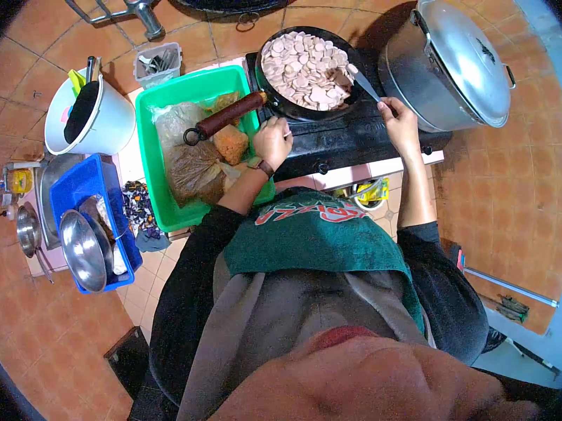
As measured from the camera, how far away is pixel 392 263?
19.9cm

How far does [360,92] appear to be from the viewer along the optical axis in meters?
0.49

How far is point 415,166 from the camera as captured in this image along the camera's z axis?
0.33m

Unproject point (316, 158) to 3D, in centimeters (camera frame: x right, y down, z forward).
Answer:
(9.4, -13.5, 54.7)

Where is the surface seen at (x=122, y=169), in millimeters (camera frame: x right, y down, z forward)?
(-517, -130, 554)

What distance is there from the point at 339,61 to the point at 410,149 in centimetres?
29.3

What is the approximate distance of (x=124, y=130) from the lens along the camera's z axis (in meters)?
0.52

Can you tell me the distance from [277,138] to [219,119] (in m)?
0.15

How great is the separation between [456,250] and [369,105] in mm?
1794

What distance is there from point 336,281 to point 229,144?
1.551 ft

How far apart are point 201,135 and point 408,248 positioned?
40.3cm

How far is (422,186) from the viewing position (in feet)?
1.10

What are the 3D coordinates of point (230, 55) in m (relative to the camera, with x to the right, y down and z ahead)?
(-0.169, -0.511, 0.564)

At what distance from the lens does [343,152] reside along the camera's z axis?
1.801ft

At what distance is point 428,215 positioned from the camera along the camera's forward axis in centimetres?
34.7

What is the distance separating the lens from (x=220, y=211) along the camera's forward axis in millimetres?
388

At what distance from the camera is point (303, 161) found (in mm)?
542

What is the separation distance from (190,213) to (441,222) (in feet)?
7.16
